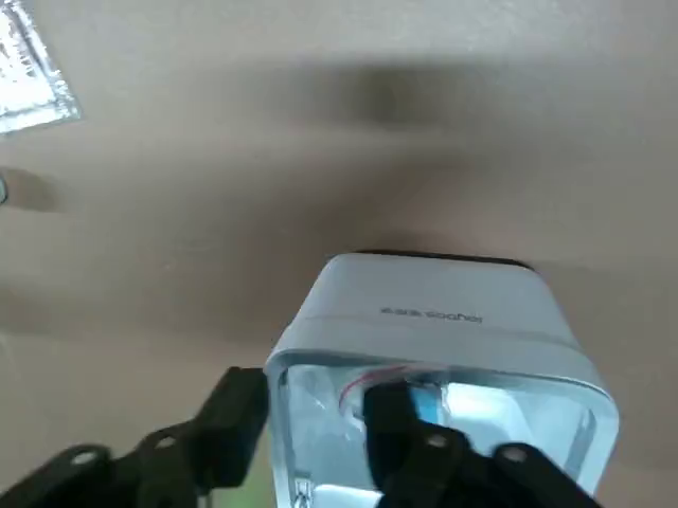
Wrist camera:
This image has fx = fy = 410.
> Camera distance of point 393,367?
Its depth is about 6.5 inches.
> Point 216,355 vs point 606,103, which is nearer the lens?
Closer: point 606,103
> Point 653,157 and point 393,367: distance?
About 7.2 inches.
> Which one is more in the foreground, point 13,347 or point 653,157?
Point 653,157 is closer to the camera.
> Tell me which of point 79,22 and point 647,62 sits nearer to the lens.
Point 647,62, it seems.
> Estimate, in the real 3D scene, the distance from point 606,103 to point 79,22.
Straight line: 11.9 inches.
